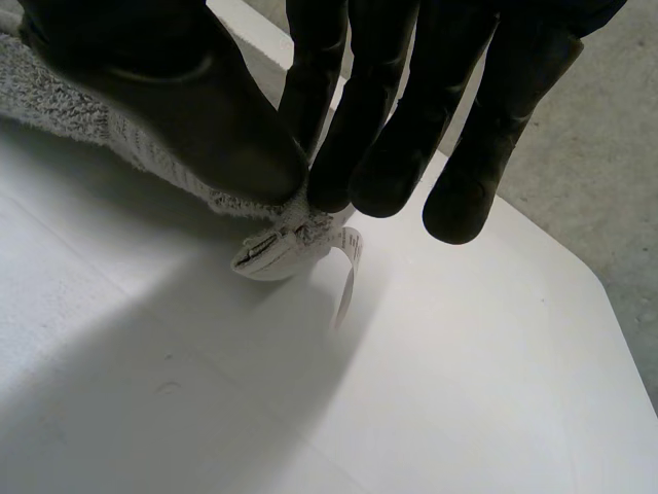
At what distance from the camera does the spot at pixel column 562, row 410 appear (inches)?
11.5 in
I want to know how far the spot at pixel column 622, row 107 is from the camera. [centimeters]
52.4 cm
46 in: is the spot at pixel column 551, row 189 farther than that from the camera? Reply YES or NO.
NO
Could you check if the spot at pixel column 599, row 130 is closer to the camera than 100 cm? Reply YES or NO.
YES
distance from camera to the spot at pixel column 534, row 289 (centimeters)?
42.9 cm
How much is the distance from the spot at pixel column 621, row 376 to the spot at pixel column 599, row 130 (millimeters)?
331 mm
